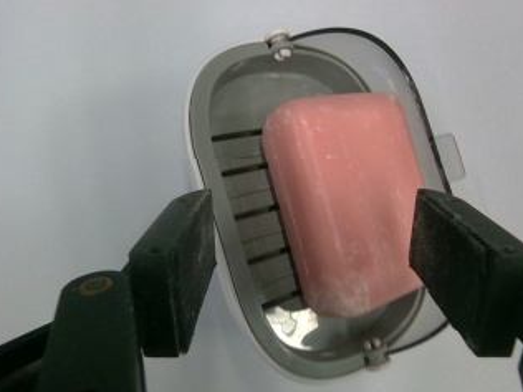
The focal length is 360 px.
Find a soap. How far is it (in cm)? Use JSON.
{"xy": [346, 176], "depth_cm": 13.5}
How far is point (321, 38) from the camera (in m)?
0.149
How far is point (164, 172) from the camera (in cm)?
18.1
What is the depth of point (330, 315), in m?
0.133
